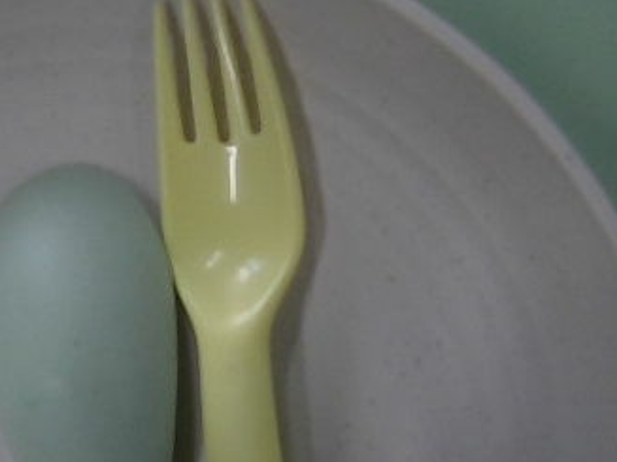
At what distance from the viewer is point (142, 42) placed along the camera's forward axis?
0.15 meters

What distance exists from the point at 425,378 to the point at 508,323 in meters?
0.02

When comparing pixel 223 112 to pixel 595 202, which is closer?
pixel 595 202

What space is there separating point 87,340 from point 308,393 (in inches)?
1.58

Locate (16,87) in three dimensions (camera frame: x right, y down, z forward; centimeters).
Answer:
(-5.2, -2.6, 15.5)

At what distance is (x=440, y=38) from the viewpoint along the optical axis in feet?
0.45

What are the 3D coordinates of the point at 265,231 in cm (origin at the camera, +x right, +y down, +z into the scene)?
(-0.7, 0.0, 15.1)

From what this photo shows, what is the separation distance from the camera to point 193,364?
15.6 cm

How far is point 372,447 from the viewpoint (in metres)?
0.15

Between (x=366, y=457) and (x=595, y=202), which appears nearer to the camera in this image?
(x=595, y=202)

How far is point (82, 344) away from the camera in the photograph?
144mm

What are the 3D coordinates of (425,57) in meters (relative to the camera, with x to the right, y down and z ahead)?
(0.018, -0.026, 0.140)

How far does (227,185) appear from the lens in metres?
0.15

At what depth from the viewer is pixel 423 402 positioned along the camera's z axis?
0.505 ft

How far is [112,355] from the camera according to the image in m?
0.14

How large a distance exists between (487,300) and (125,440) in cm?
6.6

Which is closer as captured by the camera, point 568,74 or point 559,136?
point 559,136

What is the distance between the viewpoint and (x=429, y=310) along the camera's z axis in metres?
0.15

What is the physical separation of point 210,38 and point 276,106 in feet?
0.05

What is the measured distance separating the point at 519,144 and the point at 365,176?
0.091 feet

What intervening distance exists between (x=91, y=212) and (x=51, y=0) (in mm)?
36
